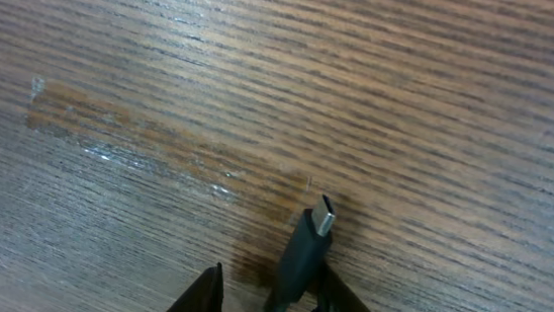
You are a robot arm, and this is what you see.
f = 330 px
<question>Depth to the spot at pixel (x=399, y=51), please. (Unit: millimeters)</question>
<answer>Depth: 78mm.</answer>
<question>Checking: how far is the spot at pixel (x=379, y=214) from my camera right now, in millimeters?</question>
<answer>Maybe 89mm.</answer>
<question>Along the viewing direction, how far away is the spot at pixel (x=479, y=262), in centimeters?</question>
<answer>About 8.7cm from the camera.</answer>
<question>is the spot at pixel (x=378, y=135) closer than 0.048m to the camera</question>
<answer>no</answer>
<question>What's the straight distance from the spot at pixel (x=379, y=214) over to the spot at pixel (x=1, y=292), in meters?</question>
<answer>I get 0.148m.</answer>
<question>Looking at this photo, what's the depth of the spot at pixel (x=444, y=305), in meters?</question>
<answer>I'd say 0.092m.</answer>
